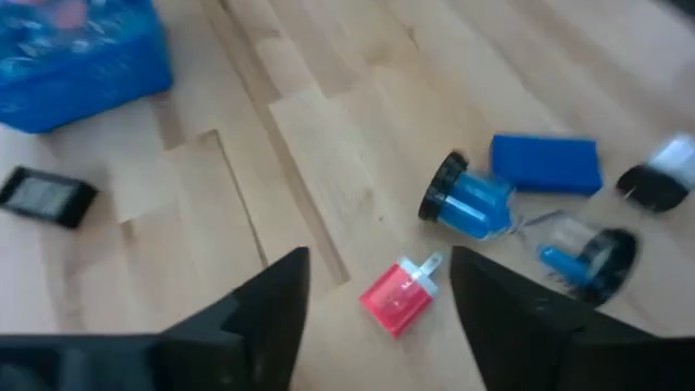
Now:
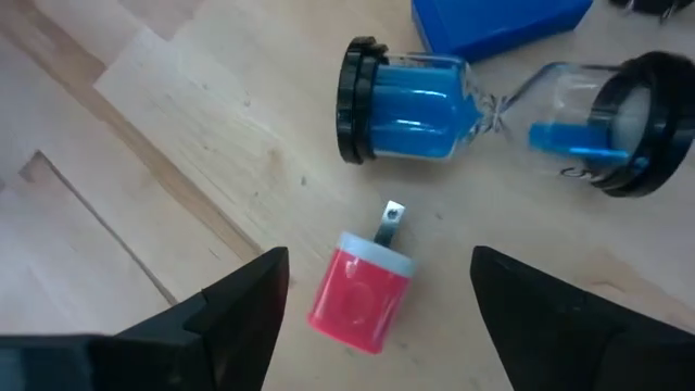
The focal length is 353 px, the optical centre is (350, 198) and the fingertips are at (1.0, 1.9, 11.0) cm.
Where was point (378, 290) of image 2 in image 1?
[412, 297]
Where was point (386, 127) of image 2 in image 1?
[452, 207]
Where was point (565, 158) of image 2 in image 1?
[553, 268]
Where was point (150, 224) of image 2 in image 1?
[269, 203]
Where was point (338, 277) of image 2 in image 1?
[391, 280]
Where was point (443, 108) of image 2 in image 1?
[490, 210]
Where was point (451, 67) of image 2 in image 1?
[503, 188]
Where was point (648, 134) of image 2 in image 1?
[604, 270]
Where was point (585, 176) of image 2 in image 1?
[563, 283]
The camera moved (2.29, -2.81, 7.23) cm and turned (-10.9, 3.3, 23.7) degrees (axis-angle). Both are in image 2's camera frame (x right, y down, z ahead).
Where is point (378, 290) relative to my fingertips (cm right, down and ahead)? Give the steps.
In image 1: (412, 297)
Lens distortion: small
Corrected for the turn = (412, 297) rotated by (10.9, -3.3, -23.7) degrees = (410, 201)
Shift in y = 201 - 290 = -89 px
Pixels from centre = 201 - 198 = 3 px
Depth = (focal length · move down - pixels from centre · move ahead) / shift = (353 · (-2.81) - 3 · 7.23) / (-89) = (-991.93 - 21.69) / (-89) = -1013.62 / (-89) = 11.4 cm
Right of the camera = (x - centre x) · depth / focal length = (378 - 350) · 11.4 / 353 = 0.9 cm
Down from the camera = (y - centre y) · depth / focal length = (290 - 198) · 11.4 / 353 = 3.0 cm
From the fingertips = (right, down, depth) - fingertips = (0.9, 3.0, 11.4) - (1.0, 1.9, 11.0) = (-0.1, 1.1, 0.4) cm
Between the fingers? maybe
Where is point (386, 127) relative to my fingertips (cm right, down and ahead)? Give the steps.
In image 1: (452, 207)
Lens distortion: small
Corrected for the turn = (452, 207) rotated by (10.9, -3.3, -23.7) degrees = (414, 103)
Shift in x = 414 - 386 = 28 px
Pixels from centre = 414 - 350 = 64 px
Depth = (focal length · move right - pixels from centre · move ahead) / shift = (353 · 2.29 - 64 · 7.23) / 28 = (808.37 - 462.72) / 28 = 345.65 / 28 = 12.3 cm
Right of the camera = (x - centre x) · depth / focal length = (386 - 350) · 12.3 / 353 = 1.3 cm
Down from the camera = (y - centre y) · depth / focal length = (127 - 198) · 12.3 / 353 = -2.5 cm
From the fingertips = (right, down, depth) - fingertips = (1.3, -2.5, 12.3) - (1.0, 1.9, 11.0) = (0.3, -4.4, 1.3) cm
Between the fingers? no
